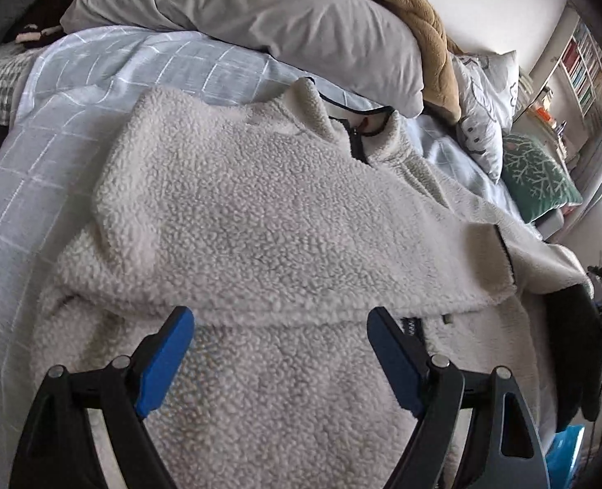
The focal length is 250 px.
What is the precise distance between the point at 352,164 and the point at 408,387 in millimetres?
215

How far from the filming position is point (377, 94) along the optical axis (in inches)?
14.64

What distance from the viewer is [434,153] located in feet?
1.439

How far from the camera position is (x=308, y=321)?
0.154 metres

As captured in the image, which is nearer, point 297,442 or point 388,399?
point 297,442

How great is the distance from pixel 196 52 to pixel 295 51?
0.510 feet

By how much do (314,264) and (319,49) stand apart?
0.363 meters

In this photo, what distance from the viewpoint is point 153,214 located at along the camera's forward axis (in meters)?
0.141

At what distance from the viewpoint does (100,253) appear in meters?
0.116

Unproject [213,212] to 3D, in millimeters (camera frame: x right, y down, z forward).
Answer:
(-59, -22, 163)

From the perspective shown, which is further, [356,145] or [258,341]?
[356,145]

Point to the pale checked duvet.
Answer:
[10, 198]

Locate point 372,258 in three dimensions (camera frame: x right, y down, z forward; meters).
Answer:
(0.057, 0.011, 0.195)

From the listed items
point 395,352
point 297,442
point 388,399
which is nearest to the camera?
point 395,352

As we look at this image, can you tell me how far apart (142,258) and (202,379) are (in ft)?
0.255

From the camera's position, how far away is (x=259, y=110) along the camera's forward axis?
273 millimetres

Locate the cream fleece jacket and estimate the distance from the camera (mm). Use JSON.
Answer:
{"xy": [274, 230], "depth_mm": 170}

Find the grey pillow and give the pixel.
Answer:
[248, 25]

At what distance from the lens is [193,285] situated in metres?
0.135

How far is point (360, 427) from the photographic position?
134 millimetres
